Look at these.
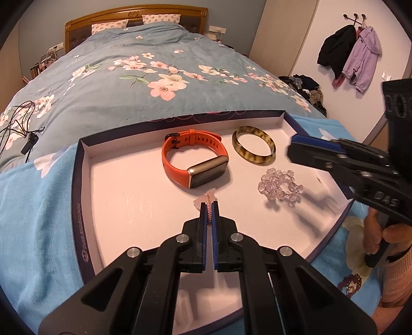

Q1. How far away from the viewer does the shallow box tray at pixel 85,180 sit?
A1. 118 millimeters

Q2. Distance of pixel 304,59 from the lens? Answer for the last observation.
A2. 1260 millimeters

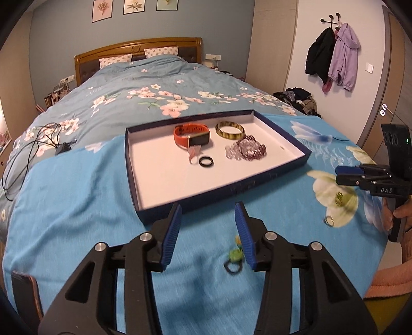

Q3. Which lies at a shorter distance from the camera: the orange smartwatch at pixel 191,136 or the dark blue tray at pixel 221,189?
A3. the dark blue tray

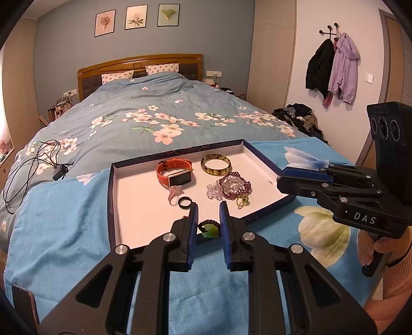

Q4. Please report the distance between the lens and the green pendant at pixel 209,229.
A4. 125 millimeters

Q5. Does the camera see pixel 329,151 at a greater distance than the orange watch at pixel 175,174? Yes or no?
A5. yes

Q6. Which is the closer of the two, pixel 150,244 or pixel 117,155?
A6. pixel 150,244

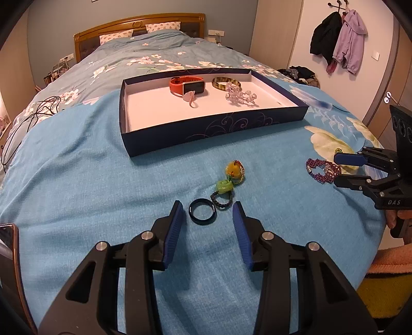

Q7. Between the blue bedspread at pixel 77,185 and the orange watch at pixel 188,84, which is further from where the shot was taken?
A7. the orange watch

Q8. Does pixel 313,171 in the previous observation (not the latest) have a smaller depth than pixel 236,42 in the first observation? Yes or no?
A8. yes

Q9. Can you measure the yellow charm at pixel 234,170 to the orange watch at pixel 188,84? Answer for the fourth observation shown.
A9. 174 millimeters

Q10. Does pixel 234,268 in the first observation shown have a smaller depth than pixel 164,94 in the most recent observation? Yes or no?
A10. yes

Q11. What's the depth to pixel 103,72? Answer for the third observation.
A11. 1468 millimeters

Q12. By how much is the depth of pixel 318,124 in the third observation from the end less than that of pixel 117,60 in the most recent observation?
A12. 149 millimeters

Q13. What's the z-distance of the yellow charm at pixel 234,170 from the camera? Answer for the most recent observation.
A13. 148 millimeters

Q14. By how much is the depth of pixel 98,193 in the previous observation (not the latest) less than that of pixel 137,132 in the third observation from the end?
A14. 39 millimeters

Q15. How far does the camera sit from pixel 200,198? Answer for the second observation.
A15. 172 millimeters

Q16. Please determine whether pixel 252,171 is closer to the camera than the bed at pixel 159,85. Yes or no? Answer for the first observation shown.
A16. yes

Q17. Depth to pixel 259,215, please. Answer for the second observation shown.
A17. 184 millimeters

